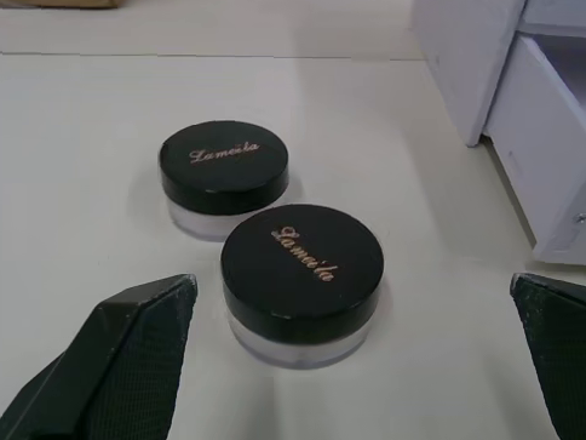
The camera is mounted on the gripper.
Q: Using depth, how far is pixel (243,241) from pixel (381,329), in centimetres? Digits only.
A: 5.5
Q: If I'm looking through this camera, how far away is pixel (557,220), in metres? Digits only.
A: 0.166
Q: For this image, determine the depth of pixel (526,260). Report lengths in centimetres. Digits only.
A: 18.4
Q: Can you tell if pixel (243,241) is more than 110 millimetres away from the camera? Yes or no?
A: yes
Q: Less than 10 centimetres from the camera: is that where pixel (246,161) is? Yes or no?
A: no
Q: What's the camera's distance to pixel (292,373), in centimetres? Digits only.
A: 14.8
